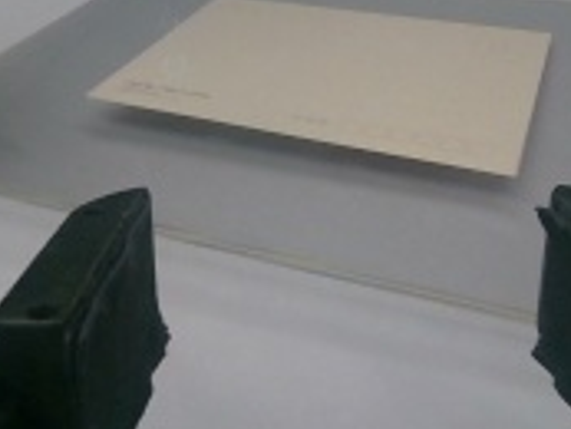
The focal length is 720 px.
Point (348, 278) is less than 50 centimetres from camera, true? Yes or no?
yes
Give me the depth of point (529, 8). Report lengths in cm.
38.8
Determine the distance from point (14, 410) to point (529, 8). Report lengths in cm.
38.0
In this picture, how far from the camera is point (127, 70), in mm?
341
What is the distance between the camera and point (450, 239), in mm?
249
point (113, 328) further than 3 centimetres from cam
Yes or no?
yes
